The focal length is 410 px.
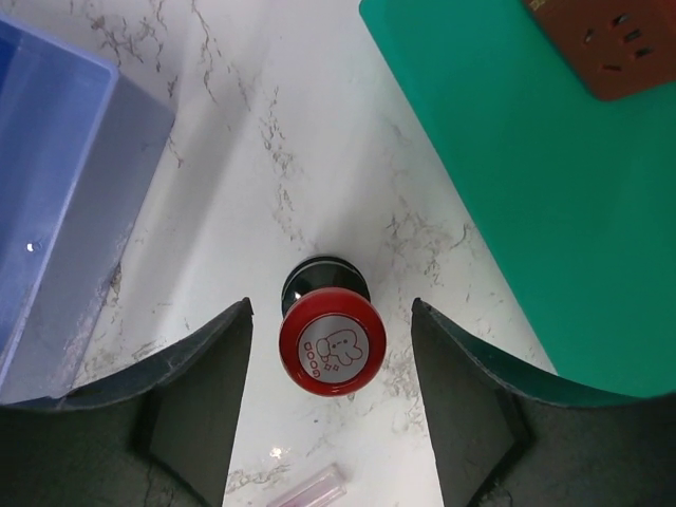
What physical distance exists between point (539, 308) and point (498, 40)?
0.364 ft

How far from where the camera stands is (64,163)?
184mm

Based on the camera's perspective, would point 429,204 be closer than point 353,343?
No

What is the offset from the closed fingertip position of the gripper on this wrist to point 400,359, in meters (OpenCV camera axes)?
(0.035, 0.033, 0.062)

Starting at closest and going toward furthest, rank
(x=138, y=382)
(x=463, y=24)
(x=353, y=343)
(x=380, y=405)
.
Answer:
(x=138, y=382) → (x=353, y=343) → (x=463, y=24) → (x=380, y=405)

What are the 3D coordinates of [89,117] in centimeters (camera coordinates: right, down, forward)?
(-11.0, -6.1, 18.2)

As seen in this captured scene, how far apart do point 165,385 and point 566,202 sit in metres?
0.165

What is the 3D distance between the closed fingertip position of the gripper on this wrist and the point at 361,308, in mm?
21

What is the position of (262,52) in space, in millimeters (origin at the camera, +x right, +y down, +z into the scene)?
(-33, -92, 187)

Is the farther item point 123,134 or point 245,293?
point 245,293

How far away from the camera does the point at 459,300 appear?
20.9 centimetres

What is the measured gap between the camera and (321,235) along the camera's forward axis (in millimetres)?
200

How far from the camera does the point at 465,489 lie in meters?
0.089

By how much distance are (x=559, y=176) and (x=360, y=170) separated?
0.085 meters

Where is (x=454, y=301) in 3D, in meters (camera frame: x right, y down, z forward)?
(0.060, 0.024, 0.209)

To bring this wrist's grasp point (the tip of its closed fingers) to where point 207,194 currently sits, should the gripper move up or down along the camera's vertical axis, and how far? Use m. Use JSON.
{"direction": "up", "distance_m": 0.049}

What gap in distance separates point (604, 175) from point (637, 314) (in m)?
0.062

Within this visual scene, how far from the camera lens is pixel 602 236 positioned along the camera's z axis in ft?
0.567

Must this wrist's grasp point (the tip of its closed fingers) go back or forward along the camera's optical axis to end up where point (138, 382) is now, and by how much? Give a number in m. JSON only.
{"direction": "back", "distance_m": 0.070}

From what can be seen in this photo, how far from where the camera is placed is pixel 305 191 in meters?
0.197

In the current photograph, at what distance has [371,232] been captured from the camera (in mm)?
201

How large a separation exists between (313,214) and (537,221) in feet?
0.323

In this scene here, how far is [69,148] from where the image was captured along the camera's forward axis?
18.3cm

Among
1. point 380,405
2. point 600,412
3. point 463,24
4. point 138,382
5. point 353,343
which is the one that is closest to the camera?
point 600,412

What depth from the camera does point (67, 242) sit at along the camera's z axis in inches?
5.22

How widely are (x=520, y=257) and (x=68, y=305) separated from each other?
182 millimetres
